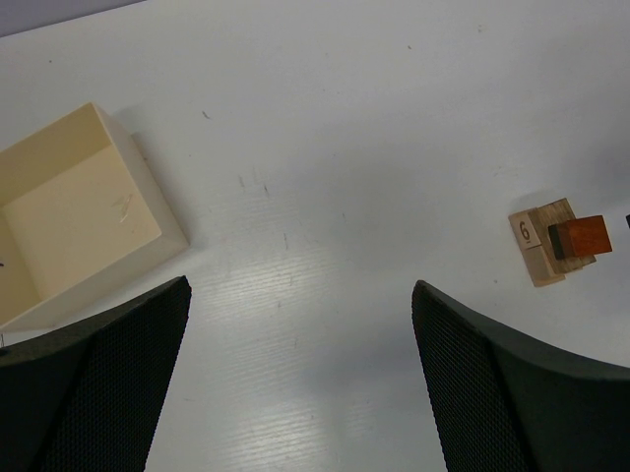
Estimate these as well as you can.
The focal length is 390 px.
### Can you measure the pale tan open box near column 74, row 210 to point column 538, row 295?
48.5 centimetres

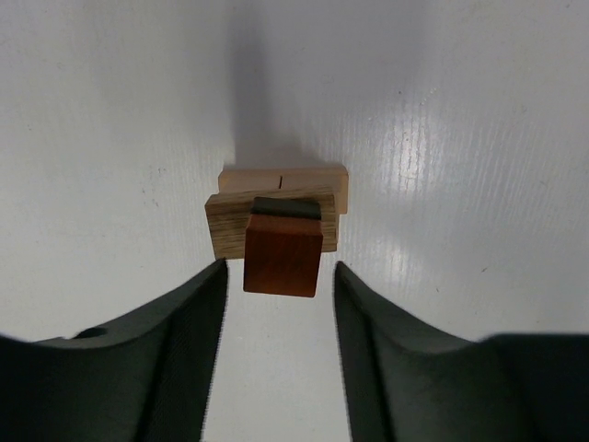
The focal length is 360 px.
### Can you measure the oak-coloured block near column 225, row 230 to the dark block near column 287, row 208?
3.4 centimetres

